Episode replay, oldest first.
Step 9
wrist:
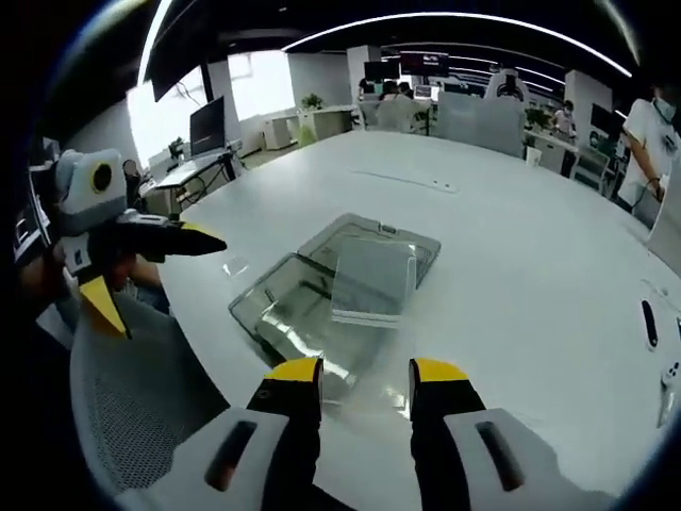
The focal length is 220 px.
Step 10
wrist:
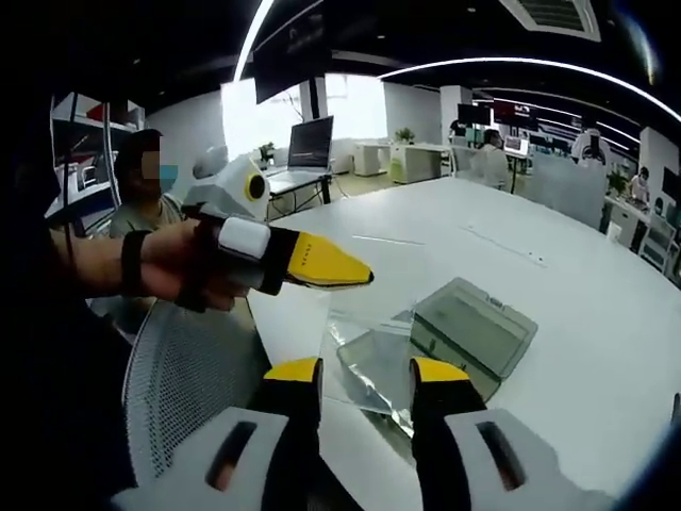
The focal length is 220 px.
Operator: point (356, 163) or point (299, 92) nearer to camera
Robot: point (299, 92)
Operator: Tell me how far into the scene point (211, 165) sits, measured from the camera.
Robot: about 155 millimetres
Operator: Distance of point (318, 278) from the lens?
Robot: about 128 millimetres
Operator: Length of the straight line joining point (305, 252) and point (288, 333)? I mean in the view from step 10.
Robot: about 248 millimetres
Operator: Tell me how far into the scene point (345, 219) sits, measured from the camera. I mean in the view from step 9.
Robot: about 360 millimetres
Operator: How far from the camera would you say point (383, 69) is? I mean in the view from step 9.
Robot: about 2825 millimetres
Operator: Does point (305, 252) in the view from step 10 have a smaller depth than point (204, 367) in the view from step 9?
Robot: yes
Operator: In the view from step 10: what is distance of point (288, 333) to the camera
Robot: about 329 millimetres
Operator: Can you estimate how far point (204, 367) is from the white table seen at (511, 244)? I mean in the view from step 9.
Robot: about 515 millimetres
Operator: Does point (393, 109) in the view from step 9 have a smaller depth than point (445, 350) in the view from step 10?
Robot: no
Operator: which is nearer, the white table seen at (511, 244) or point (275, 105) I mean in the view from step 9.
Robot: the white table seen at (511, 244)
